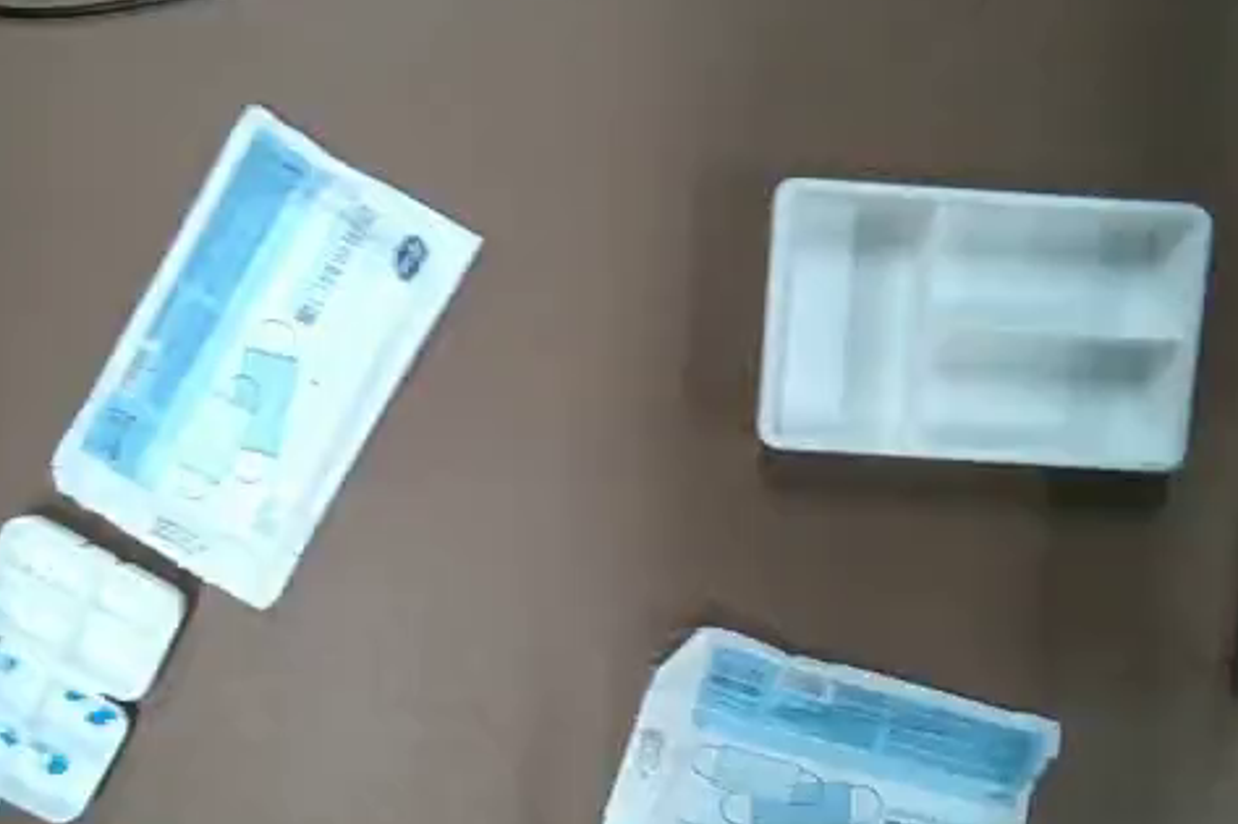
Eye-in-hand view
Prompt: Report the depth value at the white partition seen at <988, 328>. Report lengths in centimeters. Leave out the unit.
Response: 58

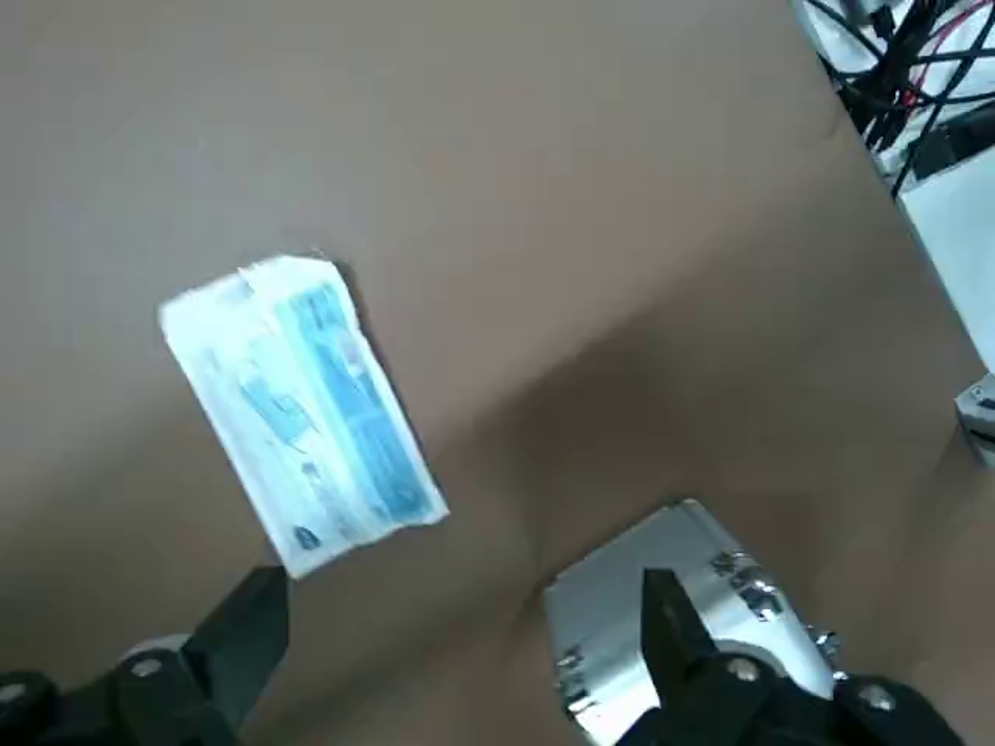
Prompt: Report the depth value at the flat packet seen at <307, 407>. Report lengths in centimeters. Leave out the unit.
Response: 48

